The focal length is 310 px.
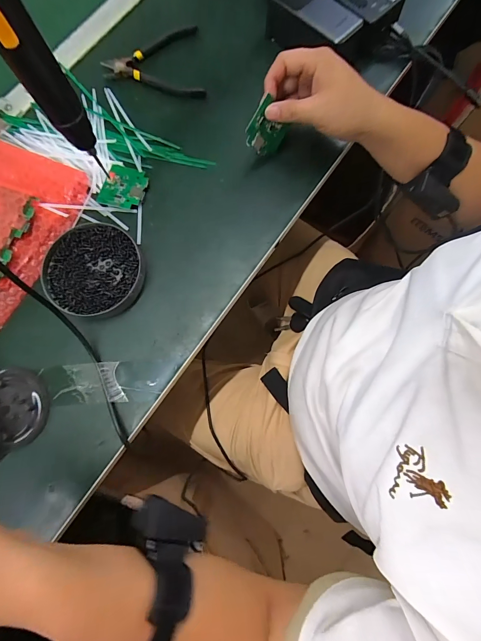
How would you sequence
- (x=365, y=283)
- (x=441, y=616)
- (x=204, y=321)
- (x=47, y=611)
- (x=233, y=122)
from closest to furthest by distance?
(x=441, y=616)
(x=47, y=611)
(x=204, y=321)
(x=233, y=122)
(x=365, y=283)

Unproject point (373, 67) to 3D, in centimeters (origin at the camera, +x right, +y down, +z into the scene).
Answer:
(18.3, -34.8, 43.2)

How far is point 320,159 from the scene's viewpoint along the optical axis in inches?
16.02

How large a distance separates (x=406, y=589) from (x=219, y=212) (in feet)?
1.300

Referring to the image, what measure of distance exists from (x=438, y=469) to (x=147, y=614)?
23.5 cm

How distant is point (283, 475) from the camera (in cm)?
47.9

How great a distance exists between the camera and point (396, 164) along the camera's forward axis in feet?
1.287

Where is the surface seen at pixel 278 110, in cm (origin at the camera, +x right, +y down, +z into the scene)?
(4.3, -23.6, 35.2)

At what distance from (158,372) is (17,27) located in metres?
0.308

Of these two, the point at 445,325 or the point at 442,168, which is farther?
the point at 442,168

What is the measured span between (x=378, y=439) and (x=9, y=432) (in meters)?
0.369

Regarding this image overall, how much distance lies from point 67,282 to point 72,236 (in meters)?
0.058

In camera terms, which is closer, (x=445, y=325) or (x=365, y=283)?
(x=445, y=325)

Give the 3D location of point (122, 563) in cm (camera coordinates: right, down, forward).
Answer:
(-9.3, 19.2, 24.9)

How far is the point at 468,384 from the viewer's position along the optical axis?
0.202 metres

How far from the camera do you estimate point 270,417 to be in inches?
19.34

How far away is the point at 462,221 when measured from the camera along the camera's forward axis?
443 mm

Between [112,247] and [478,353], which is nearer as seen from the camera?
[478,353]

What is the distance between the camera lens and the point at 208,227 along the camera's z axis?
0.406 metres

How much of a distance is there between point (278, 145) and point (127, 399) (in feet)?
1.173

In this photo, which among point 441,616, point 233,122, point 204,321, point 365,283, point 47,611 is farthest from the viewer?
point 365,283

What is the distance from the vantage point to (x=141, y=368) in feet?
1.173

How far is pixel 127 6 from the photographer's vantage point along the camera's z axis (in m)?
0.484
